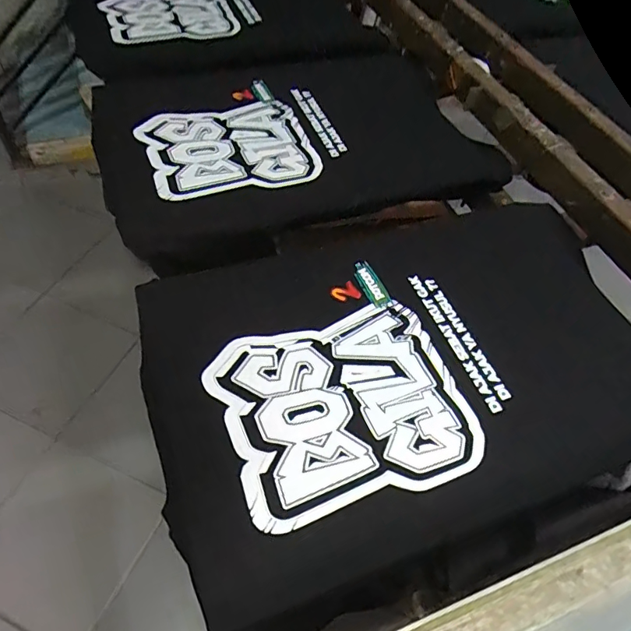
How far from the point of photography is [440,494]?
49.5 cm

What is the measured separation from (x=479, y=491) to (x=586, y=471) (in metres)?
0.131

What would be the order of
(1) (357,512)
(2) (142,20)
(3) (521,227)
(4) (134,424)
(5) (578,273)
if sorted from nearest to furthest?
1. (1) (357,512)
2. (5) (578,273)
3. (3) (521,227)
4. (2) (142,20)
5. (4) (134,424)

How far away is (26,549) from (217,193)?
42.89 inches

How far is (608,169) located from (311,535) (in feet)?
2.425

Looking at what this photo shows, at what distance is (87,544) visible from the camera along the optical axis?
4.190 ft

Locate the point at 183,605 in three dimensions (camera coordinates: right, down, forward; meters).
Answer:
(-0.328, 0.721, 1.216)

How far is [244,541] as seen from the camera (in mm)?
452

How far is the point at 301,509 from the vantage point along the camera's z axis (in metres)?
0.475

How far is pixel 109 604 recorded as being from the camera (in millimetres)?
1227

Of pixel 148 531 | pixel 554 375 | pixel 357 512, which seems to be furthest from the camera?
pixel 148 531

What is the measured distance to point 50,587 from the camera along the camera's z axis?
121.0cm

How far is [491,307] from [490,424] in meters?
0.167

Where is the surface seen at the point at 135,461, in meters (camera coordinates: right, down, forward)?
(-0.528, 0.429, 1.438)

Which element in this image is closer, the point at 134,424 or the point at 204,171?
the point at 204,171

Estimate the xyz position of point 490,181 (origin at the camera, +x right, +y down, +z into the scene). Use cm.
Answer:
(30.5, -23.4, 85.3)

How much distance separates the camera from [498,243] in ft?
2.407

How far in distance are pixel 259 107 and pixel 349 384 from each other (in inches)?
22.06

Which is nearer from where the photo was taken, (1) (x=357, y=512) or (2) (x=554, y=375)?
(1) (x=357, y=512)

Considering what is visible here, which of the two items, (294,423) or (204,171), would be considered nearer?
(294,423)

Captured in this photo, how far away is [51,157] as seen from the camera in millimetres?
1895

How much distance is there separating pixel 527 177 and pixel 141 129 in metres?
0.660

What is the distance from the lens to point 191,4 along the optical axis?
1.048m
